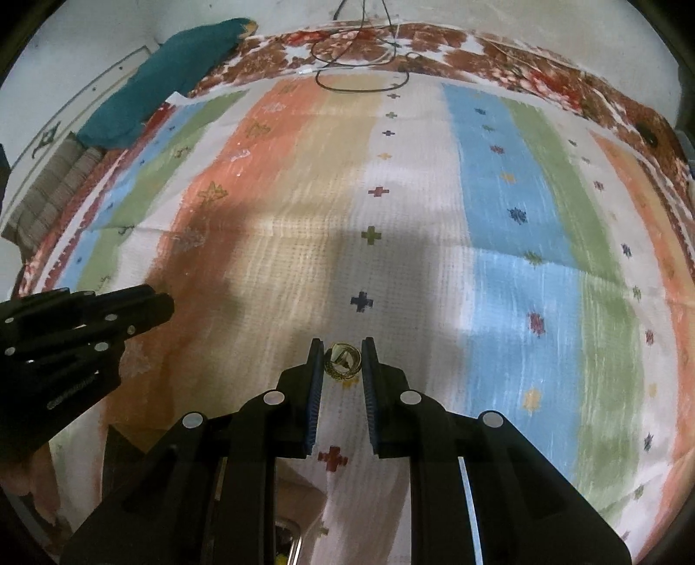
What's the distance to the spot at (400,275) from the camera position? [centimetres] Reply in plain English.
Along the camera's viewing axis, the spot at (400,275) is 19.9 centimetres out.
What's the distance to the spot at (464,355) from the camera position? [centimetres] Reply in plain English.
Along the camera's viewing axis, the spot at (464,355) is 16.7 centimetres out.
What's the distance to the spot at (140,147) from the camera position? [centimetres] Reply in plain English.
Along the camera's viewing axis, the spot at (140,147) is 39.2 centimetres out.
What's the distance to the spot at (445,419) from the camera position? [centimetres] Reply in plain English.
Along the camera's viewing axis, the spot at (445,419) is 6.6 centimetres out.
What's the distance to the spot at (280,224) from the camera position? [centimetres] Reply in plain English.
Along the camera's viewing axis, the spot at (280,224) is 23.6 centimetres out.
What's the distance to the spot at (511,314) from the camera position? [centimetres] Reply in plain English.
Along the camera's viewing axis, the spot at (511,314) is 17.4 centimetres out.
